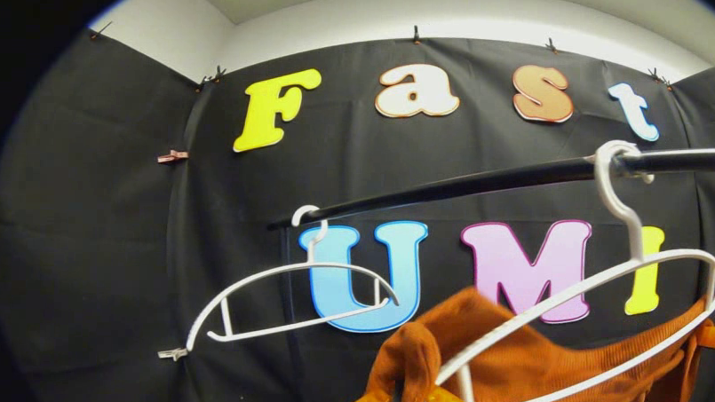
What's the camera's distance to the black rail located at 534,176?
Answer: Approx. 17.3 centimetres
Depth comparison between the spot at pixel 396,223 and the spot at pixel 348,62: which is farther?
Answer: The spot at pixel 348,62
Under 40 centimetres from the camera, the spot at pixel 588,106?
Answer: No
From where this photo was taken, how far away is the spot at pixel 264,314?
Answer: Approx. 70.7 centimetres
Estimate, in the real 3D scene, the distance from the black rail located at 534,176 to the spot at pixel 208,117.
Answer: Approx. 107.2 centimetres
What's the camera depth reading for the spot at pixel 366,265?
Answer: Approx. 67.7 centimetres
